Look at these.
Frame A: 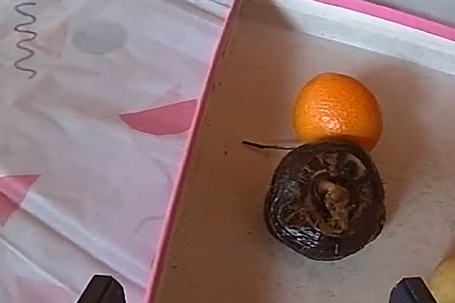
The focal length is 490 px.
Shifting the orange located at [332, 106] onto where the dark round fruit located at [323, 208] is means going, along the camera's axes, 7 millimetres left, 38 millimetres down and 23 millimetres back.
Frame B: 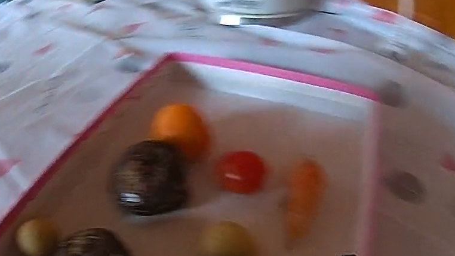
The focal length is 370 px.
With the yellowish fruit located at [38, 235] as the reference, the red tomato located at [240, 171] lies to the right in the picture.
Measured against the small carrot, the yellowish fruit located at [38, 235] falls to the left in the image.
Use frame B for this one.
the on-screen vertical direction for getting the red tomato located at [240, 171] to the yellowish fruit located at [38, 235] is down
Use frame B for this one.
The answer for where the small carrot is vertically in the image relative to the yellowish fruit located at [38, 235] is up.
